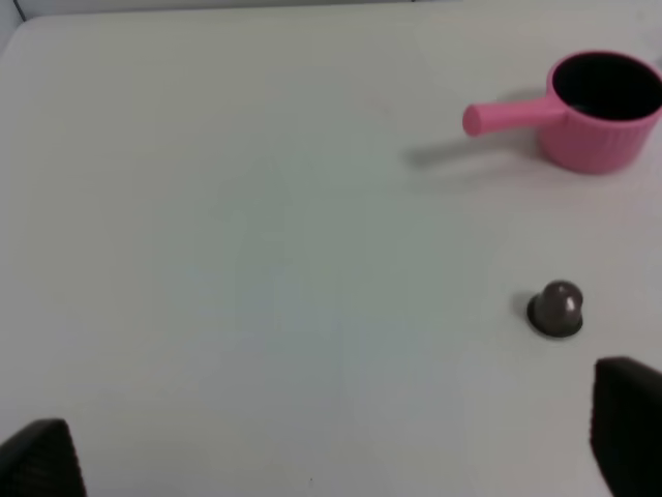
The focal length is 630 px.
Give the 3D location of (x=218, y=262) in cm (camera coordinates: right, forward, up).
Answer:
(-8.3, 46.7, -1.4)

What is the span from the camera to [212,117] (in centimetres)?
57.2

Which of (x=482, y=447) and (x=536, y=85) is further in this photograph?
(x=536, y=85)

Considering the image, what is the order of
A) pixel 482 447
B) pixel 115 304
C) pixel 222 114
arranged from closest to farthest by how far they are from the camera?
1. pixel 482 447
2. pixel 115 304
3. pixel 222 114

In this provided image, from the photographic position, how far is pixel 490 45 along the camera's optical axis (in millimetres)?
625

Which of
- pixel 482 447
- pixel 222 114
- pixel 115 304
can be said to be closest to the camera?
pixel 482 447

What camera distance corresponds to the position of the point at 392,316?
0.432 metres

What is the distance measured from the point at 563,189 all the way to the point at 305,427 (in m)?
0.277

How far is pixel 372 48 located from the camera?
2.068ft

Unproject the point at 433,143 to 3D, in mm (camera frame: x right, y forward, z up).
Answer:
(89, 540, 86)

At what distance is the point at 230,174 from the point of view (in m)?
0.525

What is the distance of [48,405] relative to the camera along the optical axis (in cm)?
40.0

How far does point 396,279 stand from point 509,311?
0.080 m

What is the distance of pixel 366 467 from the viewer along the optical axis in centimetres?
36.8

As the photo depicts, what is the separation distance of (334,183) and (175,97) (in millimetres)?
189

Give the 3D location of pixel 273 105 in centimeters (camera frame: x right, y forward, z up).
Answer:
(-5.2, 58.0, 12.8)

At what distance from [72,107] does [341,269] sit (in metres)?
0.314

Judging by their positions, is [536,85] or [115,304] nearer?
[115,304]

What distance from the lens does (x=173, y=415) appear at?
1.288 feet

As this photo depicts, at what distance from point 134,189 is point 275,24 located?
0.258 metres

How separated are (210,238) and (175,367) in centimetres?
10.9

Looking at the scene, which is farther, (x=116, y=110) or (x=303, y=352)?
(x=116, y=110)

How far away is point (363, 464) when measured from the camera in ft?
1.212
